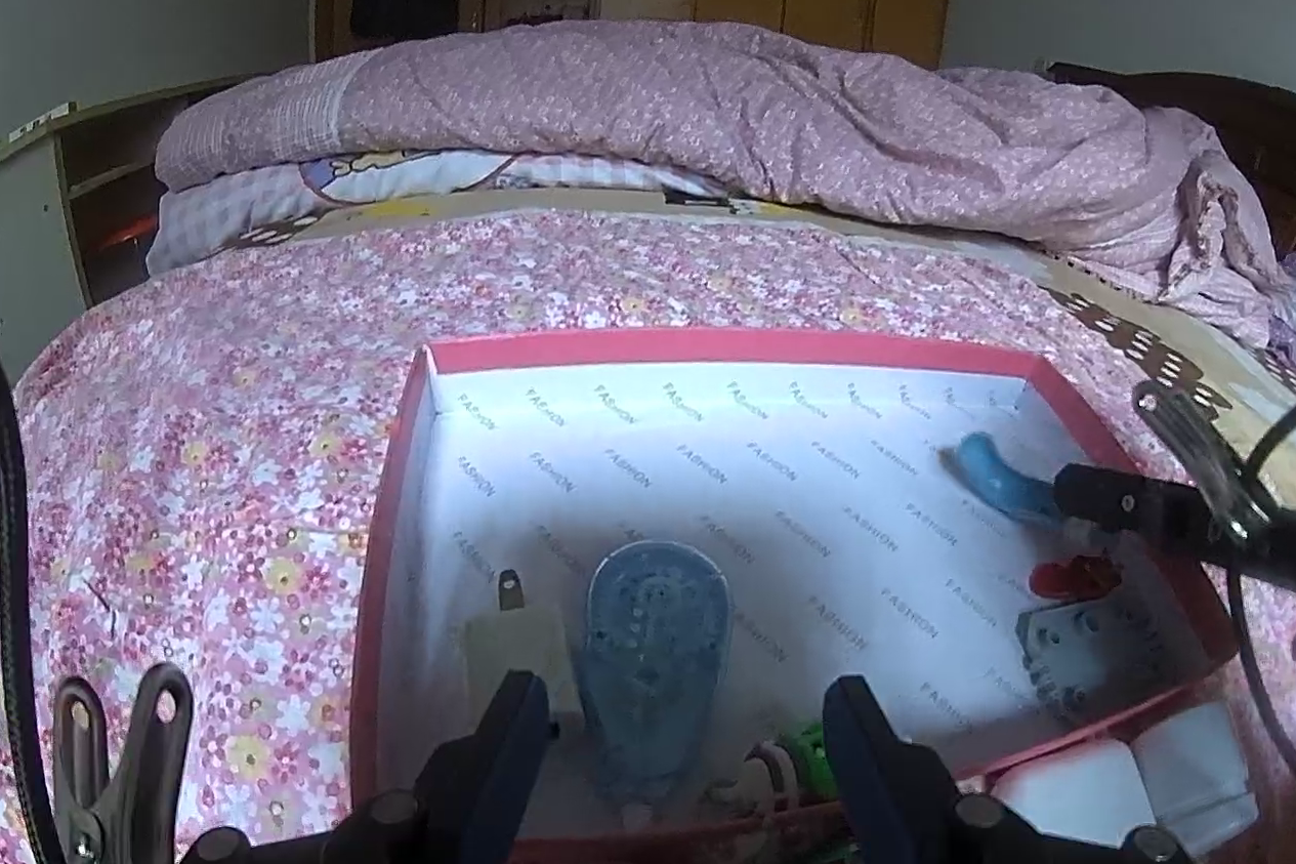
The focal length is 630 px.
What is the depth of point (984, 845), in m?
0.068
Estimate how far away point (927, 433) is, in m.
0.262
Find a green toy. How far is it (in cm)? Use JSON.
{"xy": [800, 753], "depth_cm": 14.1}
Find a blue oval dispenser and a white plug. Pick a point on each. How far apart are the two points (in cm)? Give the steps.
Blue oval dispenser: at (654, 646), depth ≈ 16.5 cm
White plug: at (515, 646), depth ≈ 14.5 cm
Offset in the image plane ≈ 3.3 cm
Depth offset = 16.5 − 14.5 = 2.0 cm
Distance = √(offset in the image plane² + depth offset²) = √(3.3² + 2.0²) = 3.9 cm
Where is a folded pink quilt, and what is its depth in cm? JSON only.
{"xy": [708, 113], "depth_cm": 61.5}
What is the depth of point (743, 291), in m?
0.388
